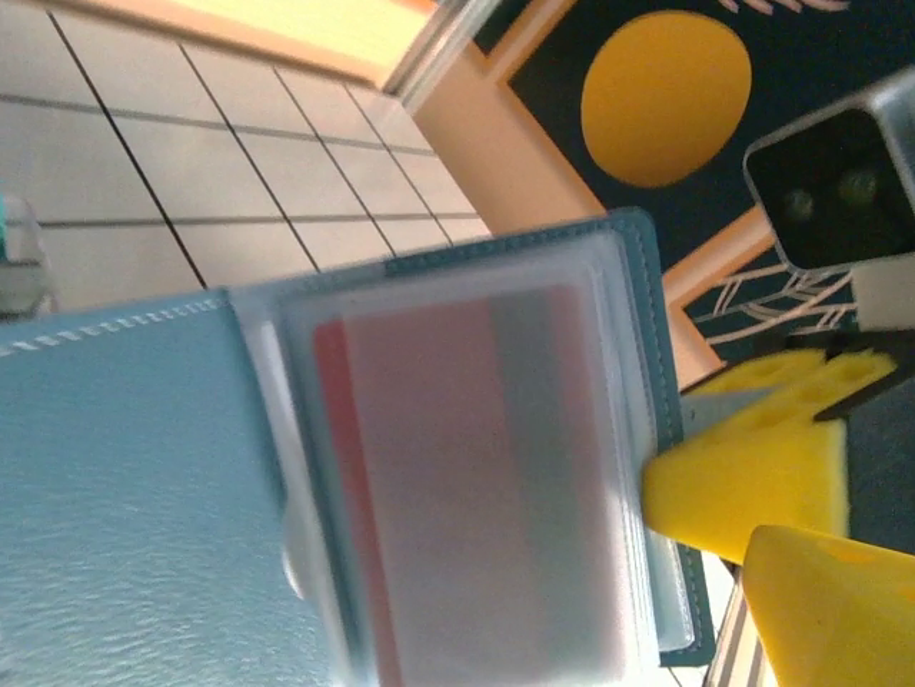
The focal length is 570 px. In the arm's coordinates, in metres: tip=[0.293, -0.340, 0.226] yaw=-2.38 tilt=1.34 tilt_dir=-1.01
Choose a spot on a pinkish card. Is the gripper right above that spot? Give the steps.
Pinkish card: at (472, 485)
Spot straight below the gripper: (340, 620)
Error right in the image ≈ 0.009 m
Error up in the image ≈ 0.021 m
Image right, in the arm's axes = (cos(yaw), sin(yaw)) = (cos(-2.38), sin(-2.38)) = (-0.724, -0.690)
Image up, in the arm's axes = (-sin(yaw), cos(yaw)) = (0.690, -0.724)
Move = error right · image right + error up · image up = 0.009 · (-0.724, -0.690) + 0.021 · (0.690, -0.724) = (0.008, -0.021) m
Goal = tip + move = (0.293, -0.340) + (0.008, -0.021) = (0.301, -0.361) m
Distance to move = √(0.008² + (-0.021)²) = 0.022 m
Lined up (within 0.02 m)? 0.022 ≥ 0.02, so no
